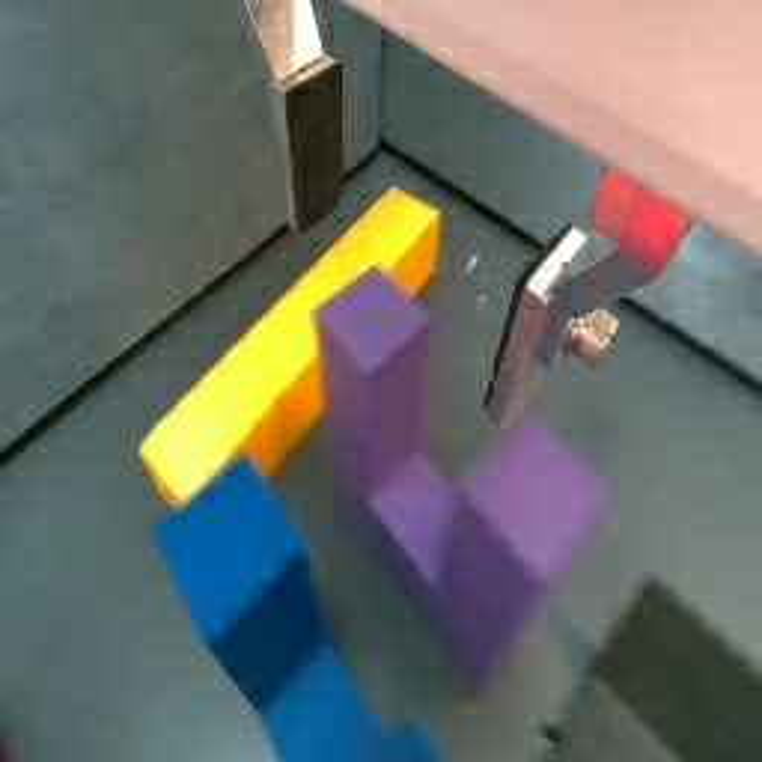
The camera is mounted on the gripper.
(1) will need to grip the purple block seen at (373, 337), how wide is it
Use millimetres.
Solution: 39 mm.
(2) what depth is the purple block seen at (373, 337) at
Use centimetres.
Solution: 16.0 cm.
